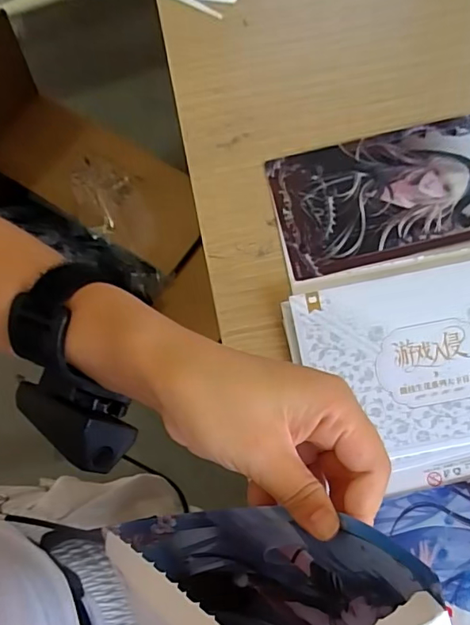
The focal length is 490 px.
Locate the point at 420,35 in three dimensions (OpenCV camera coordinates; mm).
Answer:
(165, -223, 488)

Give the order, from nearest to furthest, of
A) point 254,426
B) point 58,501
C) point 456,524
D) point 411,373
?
point 254,426 → point 456,524 → point 411,373 → point 58,501

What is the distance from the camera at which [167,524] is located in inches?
8.40

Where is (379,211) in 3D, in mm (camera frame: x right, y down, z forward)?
(113, -70, 400)

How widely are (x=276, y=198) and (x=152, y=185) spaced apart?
2.307 ft

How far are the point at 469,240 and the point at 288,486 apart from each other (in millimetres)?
270

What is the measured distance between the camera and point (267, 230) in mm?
408

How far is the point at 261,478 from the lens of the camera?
0.630 ft

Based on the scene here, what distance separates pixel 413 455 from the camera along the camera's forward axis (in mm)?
301

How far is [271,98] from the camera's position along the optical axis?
1.530ft

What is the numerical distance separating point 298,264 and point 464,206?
0.436 feet

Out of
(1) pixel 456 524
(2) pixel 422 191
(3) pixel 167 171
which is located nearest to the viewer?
(1) pixel 456 524

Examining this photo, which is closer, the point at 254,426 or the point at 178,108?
the point at 254,426

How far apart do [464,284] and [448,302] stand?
0.059 feet

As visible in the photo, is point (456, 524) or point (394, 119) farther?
point (394, 119)

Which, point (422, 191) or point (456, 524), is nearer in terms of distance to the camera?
point (456, 524)

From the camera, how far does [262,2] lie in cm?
51.4

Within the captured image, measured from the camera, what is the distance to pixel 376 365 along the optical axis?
1.078 feet

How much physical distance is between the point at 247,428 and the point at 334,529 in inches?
2.18

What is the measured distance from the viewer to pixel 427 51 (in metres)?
0.477

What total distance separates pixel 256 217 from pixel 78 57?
55.83 inches

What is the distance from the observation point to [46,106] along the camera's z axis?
1.235 m

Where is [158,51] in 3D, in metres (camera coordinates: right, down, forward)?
(-0.172, -0.618, 1.553)
